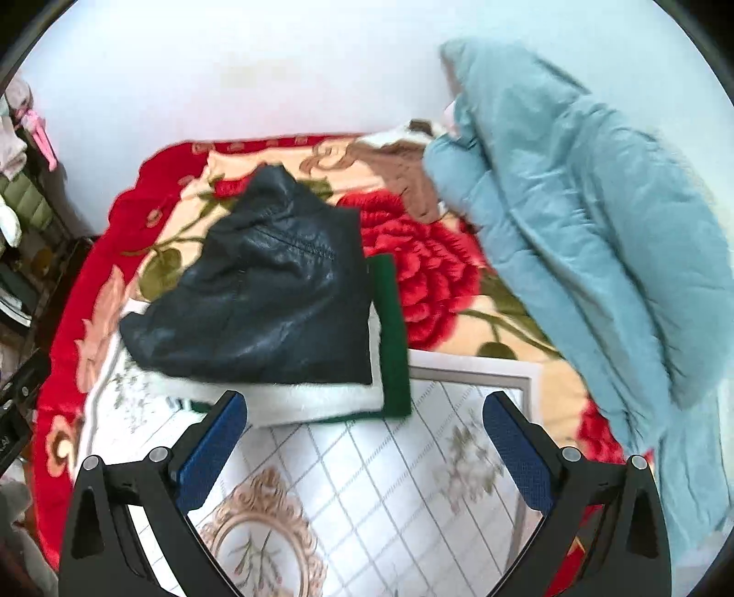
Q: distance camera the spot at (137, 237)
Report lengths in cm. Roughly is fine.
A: Looks like 56cm.
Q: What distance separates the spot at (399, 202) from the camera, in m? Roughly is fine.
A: It's roughly 0.64m from the lens.
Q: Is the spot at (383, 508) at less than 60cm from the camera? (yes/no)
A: yes
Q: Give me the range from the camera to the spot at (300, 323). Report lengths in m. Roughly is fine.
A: Depth: 0.30m.
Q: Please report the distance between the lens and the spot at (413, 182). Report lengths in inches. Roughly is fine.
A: 25in.
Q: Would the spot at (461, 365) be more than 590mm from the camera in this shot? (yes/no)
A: no
